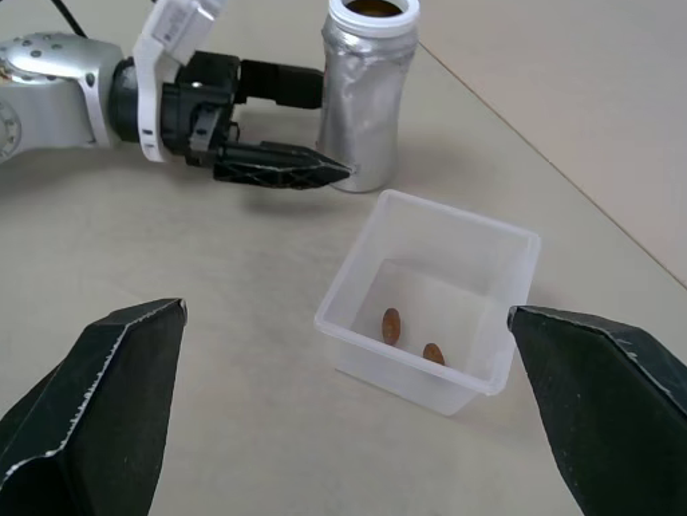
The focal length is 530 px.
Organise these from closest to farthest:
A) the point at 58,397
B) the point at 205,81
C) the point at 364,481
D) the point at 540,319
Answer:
the point at 58,397, the point at 540,319, the point at 364,481, the point at 205,81

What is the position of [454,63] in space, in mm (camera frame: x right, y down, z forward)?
(88, -155, 431)

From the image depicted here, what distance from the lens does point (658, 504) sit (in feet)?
0.221

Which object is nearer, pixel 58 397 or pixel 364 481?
pixel 58 397

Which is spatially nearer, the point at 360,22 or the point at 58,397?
the point at 58,397

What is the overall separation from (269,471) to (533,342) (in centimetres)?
15.8

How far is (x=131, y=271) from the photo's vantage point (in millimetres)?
280

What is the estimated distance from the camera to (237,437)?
0.748 ft

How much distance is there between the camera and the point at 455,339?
0.892ft

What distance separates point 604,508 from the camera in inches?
3.00

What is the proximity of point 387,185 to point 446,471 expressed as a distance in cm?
17.7

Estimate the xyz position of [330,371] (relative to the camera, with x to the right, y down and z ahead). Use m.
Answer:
(-0.007, 0.055, 0.254)

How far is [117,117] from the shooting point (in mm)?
291

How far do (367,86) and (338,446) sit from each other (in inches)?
7.30

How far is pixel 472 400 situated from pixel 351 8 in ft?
0.688

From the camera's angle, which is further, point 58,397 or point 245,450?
point 245,450

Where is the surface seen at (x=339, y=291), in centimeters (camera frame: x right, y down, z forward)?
(-0.2, 1.5, 24.2)

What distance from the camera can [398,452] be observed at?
0.757 ft

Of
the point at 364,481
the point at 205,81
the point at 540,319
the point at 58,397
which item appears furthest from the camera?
the point at 205,81

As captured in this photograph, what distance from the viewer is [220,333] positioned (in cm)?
26.1

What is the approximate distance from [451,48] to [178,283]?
1.005 feet

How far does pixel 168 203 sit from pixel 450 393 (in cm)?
19.7

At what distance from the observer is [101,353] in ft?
0.223
